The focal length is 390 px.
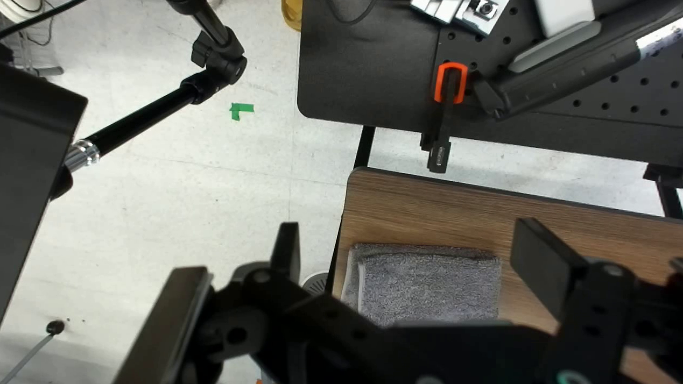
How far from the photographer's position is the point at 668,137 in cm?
39.1

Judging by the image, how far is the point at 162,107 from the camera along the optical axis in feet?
1.074

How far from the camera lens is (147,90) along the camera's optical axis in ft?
4.130

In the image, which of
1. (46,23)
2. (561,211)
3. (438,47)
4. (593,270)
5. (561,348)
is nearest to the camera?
(561,348)

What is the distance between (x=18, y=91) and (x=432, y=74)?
33.7cm

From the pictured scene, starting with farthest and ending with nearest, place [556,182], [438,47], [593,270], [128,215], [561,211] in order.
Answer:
[128,215]
[556,182]
[561,211]
[438,47]
[593,270]

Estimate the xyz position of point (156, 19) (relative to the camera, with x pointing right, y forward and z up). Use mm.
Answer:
(-545, 1166, 510)

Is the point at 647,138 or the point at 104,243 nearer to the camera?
the point at 647,138

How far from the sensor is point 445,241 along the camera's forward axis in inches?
18.75

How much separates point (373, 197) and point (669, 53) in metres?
0.316

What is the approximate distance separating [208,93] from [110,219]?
1.348m

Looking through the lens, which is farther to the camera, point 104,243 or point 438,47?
point 104,243

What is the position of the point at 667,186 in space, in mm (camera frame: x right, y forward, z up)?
(351, 425, 6)

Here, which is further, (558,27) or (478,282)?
(478,282)

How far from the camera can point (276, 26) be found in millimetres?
1106

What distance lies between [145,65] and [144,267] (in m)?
0.776

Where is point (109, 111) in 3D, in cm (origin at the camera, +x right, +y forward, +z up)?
(-76.8, 131.1, 26.8)

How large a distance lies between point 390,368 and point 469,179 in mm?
1170

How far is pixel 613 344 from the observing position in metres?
0.079

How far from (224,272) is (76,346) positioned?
3.013ft

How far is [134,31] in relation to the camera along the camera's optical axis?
1.194 meters

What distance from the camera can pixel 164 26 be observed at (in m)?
1.170

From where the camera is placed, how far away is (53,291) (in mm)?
1691
